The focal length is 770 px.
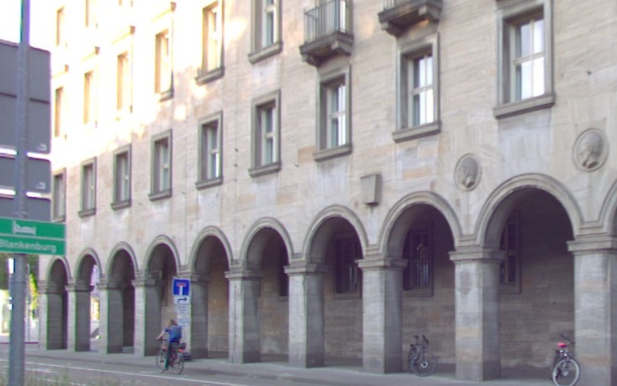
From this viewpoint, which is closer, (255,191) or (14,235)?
(14,235)

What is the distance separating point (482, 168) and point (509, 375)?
536cm

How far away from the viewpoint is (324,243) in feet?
80.4

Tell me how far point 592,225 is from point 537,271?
5.51 m

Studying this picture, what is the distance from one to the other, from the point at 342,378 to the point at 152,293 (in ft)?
47.5

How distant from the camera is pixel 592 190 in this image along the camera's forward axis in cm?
1605

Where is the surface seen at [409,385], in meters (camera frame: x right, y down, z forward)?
(2.42, 4.50, 18.12)

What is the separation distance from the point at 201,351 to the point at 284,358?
10.1 ft

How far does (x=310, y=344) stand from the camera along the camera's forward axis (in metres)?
24.0

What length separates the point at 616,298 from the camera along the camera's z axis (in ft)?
50.8

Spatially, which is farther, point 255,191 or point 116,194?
point 116,194

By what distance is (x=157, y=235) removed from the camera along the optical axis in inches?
1277

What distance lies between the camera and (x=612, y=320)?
15.3 m

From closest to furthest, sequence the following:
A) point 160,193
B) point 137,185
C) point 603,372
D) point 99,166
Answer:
point 603,372 → point 160,193 → point 137,185 → point 99,166

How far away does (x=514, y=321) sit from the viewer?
21.6m

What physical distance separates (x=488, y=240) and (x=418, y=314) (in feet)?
22.5

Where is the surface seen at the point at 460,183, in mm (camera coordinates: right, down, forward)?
(3827, -275, 19167)

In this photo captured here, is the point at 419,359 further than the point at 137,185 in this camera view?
No

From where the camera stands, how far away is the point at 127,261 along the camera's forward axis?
1424 inches

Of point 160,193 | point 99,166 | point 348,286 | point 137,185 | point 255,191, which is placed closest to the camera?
point 255,191

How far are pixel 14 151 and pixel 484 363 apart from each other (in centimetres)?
1127

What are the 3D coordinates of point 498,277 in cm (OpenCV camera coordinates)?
(474, 202, 1874)

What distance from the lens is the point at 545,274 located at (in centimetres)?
2088
